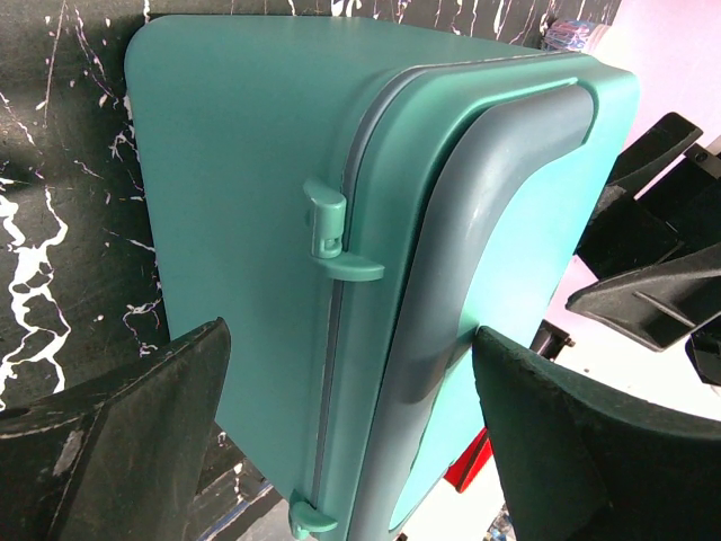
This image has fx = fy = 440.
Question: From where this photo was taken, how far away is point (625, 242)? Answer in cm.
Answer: ~28.0 centimetres

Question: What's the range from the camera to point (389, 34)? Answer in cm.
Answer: ~17.1 centimetres

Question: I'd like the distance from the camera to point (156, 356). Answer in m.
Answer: ~0.106 metres

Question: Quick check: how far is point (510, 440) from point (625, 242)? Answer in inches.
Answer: ~9.0 inches

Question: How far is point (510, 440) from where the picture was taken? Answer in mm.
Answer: ~107 millimetres

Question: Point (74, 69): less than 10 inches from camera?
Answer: yes

